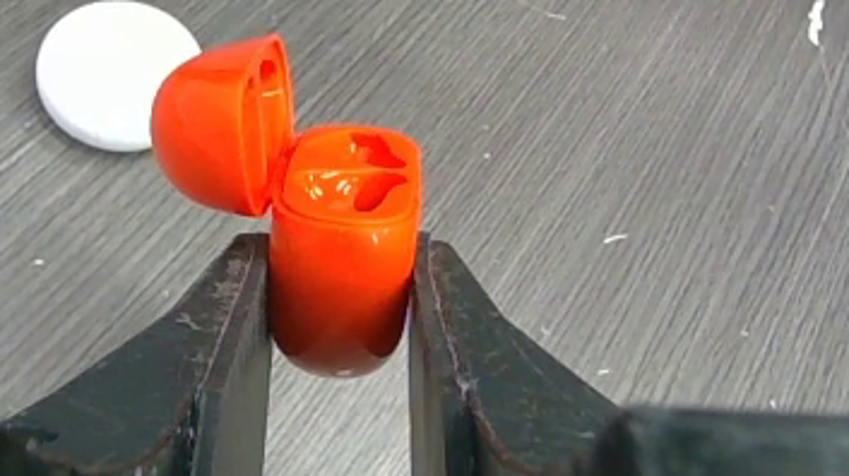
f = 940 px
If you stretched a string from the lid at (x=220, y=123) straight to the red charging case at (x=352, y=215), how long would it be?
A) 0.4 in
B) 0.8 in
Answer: B)
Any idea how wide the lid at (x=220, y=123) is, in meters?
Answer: 0.021 m.
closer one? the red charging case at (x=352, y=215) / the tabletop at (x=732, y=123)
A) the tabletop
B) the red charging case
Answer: B)
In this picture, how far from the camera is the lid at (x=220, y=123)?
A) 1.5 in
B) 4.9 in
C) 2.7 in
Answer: B)
